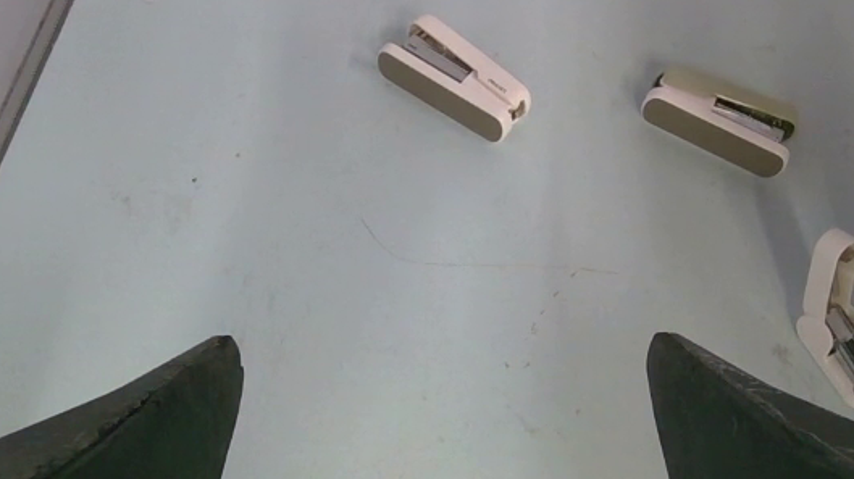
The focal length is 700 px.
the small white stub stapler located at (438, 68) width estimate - 49 millimetres.
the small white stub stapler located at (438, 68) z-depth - 471 millimetres.
